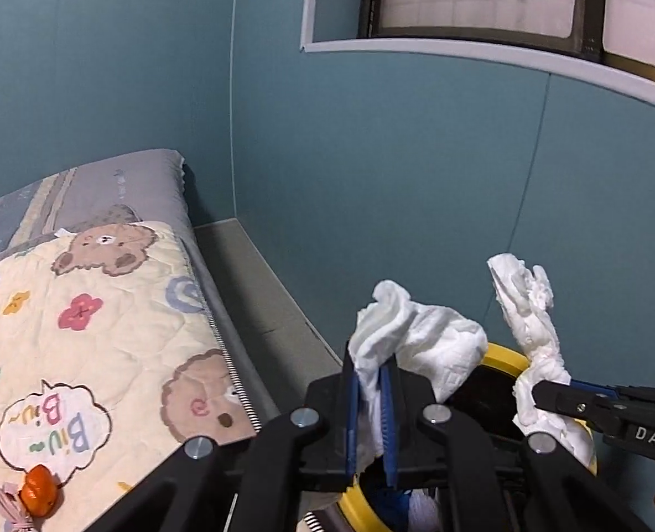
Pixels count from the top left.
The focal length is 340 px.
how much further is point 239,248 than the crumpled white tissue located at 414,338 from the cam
~144.2 centimeters
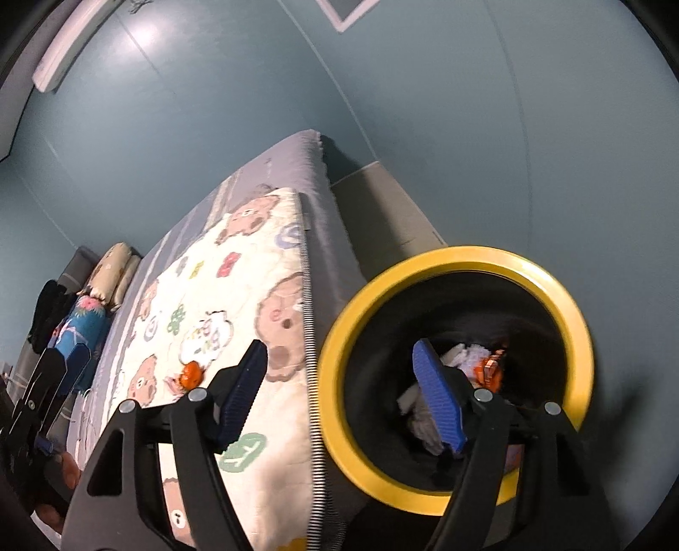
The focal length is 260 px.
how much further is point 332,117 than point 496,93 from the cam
~123.0 centimeters
